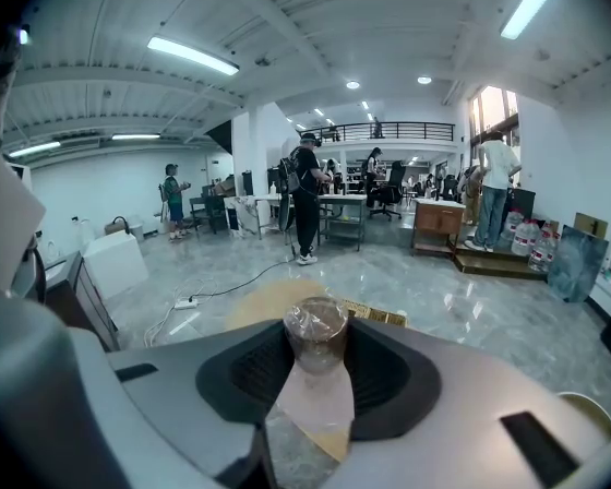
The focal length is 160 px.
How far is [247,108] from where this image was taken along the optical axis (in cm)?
288.8

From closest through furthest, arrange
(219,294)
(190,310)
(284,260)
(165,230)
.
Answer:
(190,310), (219,294), (284,260), (165,230)

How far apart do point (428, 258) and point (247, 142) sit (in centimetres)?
455.2

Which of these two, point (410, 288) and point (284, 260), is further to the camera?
point (284, 260)

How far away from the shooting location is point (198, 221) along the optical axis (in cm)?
462.3

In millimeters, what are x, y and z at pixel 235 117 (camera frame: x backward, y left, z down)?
(-3268, 1758, -3051)

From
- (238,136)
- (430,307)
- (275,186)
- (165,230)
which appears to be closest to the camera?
(430,307)

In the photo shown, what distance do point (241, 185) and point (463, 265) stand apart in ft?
15.279

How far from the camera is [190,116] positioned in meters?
3.166

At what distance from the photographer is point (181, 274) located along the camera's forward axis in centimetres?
201.4

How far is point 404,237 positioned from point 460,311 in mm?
1605

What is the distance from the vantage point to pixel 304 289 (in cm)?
85.7

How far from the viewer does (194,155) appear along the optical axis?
489.9 centimetres

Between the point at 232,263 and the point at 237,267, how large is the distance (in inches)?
6.70

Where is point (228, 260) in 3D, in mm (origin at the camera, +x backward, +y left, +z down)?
(-2388, 1160, 240)

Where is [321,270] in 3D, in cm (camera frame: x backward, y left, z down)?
(-200.6, -19.3, 31.6)

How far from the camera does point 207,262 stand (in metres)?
2.335

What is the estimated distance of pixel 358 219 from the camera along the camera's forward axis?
2.524 m

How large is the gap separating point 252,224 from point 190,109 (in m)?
3.250

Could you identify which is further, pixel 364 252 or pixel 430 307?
pixel 364 252

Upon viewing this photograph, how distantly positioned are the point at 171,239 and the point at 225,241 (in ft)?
5.712

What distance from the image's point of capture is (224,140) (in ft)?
14.158

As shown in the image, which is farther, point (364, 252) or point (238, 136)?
point (238, 136)
